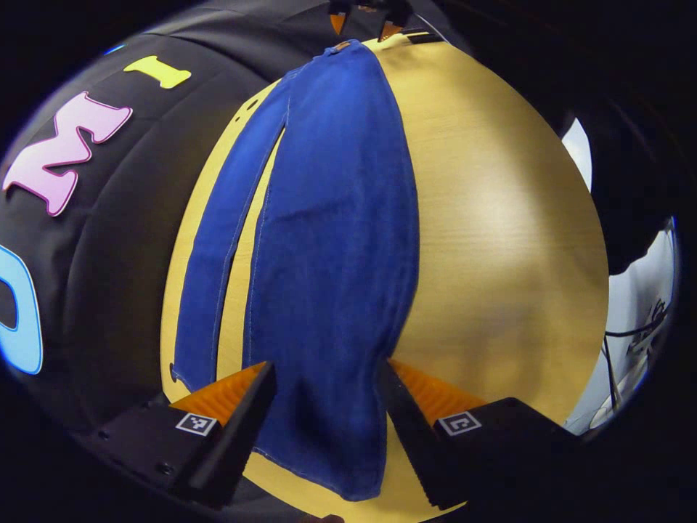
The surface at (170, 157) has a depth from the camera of 448 mm.
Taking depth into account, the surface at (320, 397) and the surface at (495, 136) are 273 mm apart.
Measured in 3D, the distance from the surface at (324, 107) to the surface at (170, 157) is 507 mm.
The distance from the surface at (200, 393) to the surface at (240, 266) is 204 mm.
